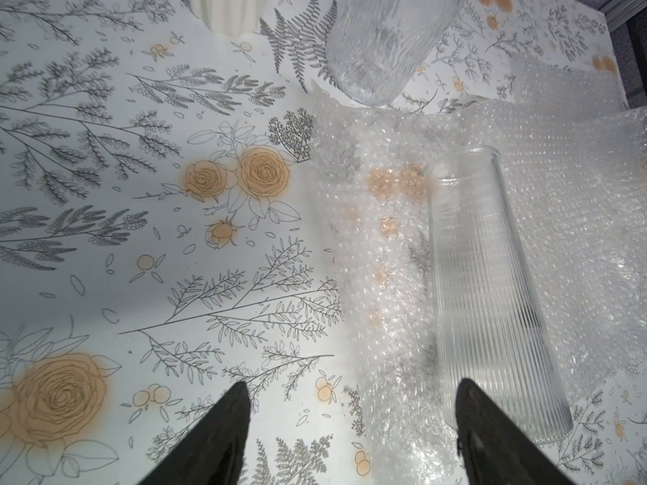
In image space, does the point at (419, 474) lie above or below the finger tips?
below
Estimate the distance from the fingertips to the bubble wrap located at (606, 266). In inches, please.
15.8 in
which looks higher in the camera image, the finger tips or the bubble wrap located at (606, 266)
the bubble wrap located at (606, 266)
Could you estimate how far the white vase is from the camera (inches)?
8.1 in
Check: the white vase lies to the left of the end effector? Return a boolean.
true
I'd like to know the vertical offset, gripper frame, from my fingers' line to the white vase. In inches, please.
5.3 in up
